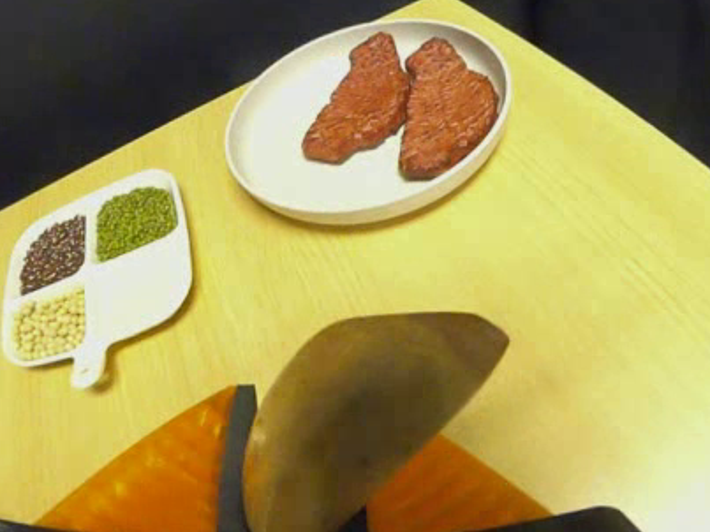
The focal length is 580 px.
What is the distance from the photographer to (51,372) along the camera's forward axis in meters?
0.331

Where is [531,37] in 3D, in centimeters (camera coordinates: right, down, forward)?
(29.5, -39.7, 81.1)

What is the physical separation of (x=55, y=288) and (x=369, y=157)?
24.2 cm

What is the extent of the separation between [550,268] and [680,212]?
0.274 ft

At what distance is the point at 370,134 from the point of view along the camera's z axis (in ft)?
1.185

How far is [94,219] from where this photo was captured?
400 mm

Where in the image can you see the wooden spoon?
(370, 386)

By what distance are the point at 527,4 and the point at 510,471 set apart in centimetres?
79.0

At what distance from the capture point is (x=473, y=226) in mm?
313

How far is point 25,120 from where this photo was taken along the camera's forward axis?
20.45 inches

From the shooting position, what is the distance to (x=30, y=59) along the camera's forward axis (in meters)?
0.476

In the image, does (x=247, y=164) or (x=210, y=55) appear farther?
(x=210, y=55)

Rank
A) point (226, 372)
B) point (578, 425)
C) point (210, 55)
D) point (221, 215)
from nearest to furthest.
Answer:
1. point (578, 425)
2. point (226, 372)
3. point (221, 215)
4. point (210, 55)

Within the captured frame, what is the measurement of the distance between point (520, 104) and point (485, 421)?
23.6 cm

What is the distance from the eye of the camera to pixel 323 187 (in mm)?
353

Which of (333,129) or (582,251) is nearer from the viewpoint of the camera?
(582,251)

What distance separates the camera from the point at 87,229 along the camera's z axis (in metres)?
0.395

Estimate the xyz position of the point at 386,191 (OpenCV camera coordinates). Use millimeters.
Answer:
(19, -51, 340)
